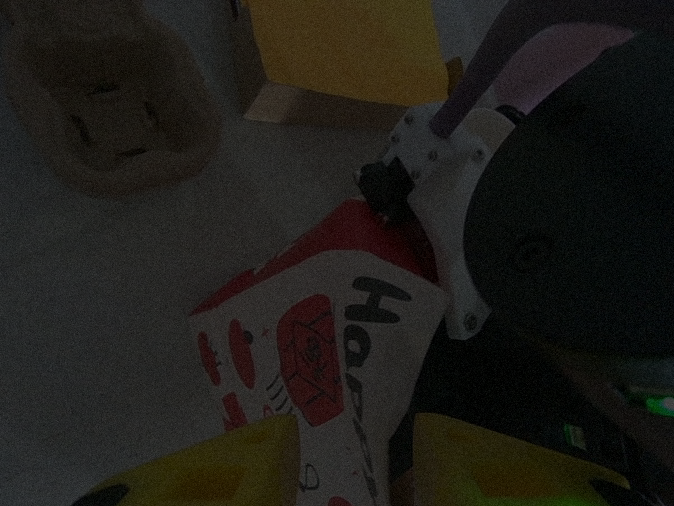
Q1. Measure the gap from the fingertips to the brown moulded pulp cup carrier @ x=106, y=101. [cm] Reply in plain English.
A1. 29.7 cm, roughly.

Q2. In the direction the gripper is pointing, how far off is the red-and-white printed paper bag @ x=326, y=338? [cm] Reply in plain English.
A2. Looks like 6.4 cm.

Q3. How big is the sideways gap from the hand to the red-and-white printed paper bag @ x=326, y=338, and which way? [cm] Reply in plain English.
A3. 1.0 cm left, approximately.

